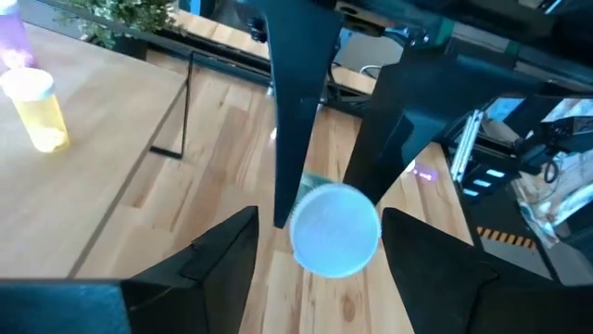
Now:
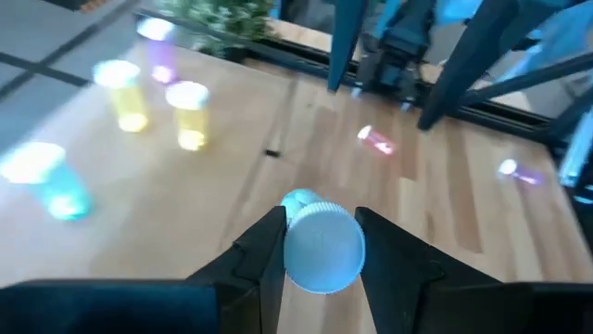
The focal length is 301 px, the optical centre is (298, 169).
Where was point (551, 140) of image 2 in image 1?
[446, 141]
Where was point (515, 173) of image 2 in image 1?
[415, 171]
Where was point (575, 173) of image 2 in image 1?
[462, 170]
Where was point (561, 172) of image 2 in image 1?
[453, 169]
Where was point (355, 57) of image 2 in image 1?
[269, 57]
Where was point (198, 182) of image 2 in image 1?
[52, 189]
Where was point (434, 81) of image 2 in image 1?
[345, 83]
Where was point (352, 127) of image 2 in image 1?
[264, 127]
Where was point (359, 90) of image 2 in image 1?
[272, 90]
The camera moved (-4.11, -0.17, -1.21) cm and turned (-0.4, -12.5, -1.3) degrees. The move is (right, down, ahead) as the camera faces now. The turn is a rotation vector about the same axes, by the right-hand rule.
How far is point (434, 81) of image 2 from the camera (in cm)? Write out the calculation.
Same point in image 1: (345, 83)
Lens distortion: small
Corrected for the turn = (345, 83) rotated by (0.4, 12.5, 1.3) degrees = (418, 77)
Shift in x = 418 − 434 = -16 px
Pixels from centre = 418 − 298 = 120 px
Depth = (focal length × move right − pixels from centre × move ahead) ÷ shift = (301 × (-4.11) − 120 × (-1.21)) ÷ (-16) = (-1237.11 − (-145.2)) ÷ (-16) = -1091.91 ÷ (-16) = 68.2 cm
